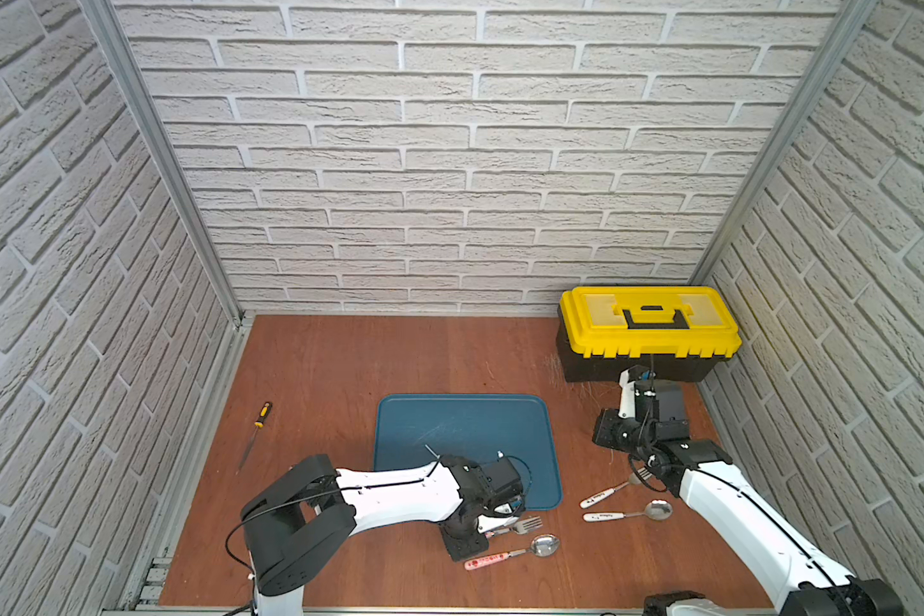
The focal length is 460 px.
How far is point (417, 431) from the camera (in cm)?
100.3
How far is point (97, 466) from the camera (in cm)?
75.8
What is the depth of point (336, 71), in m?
0.813
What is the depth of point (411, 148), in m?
0.922
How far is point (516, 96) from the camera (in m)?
0.843
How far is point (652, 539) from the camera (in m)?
0.872
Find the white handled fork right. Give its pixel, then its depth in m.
(586, 503), 0.902 m
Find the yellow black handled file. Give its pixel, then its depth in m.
(264, 412), 1.031 m
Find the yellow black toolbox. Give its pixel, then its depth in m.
(603, 332), 0.972 m
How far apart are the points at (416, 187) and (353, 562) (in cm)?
76.0
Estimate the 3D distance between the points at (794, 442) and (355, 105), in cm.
102.8
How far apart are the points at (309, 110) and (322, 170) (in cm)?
12.0
